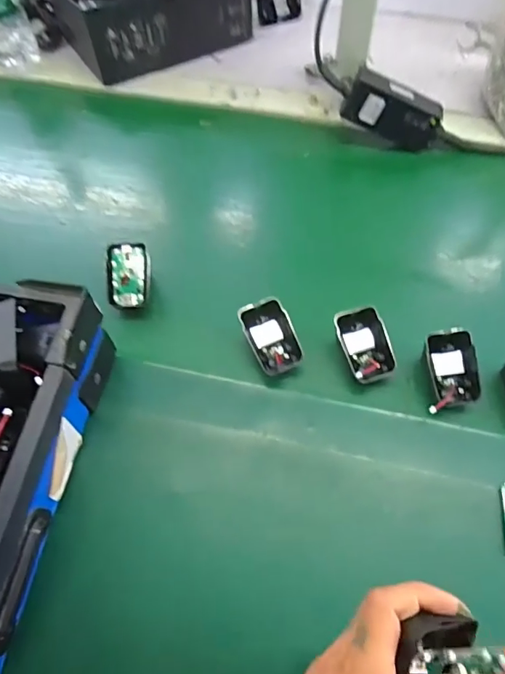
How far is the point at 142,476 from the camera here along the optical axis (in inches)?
16.36

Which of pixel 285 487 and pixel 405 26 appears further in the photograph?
pixel 405 26

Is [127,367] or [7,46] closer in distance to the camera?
[127,367]

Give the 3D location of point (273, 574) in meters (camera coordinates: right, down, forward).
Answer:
(0.018, 0.206, 0.390)

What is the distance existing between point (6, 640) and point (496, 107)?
2.514 ft

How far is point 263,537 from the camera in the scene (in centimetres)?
40.2

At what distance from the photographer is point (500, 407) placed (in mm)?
450

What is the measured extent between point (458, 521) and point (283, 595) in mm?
162

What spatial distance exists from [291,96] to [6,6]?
15.10 inches

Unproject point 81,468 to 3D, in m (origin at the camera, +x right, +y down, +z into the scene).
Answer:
(-0.151, 0.118, 0.415)

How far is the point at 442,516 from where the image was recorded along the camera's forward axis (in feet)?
1.29

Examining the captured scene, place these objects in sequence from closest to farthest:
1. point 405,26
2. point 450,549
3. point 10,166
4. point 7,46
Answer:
point 450,549, point 10,166, point 7,46, point 405,26

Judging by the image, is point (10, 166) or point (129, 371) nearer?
point (129, 371)

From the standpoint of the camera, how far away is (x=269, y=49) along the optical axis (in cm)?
78.4

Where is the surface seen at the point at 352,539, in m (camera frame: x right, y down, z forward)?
(0.087, 0.178, 0.397)

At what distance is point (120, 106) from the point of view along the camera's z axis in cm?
70.5

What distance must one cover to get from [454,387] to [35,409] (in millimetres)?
361

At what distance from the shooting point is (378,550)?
39.2cm

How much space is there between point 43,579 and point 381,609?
0.28 metres

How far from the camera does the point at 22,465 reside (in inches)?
13.46

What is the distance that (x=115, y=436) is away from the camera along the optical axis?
431 mm

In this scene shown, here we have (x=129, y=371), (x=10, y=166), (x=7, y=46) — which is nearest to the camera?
(x=129, y=371)

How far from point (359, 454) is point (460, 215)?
0.43 metres
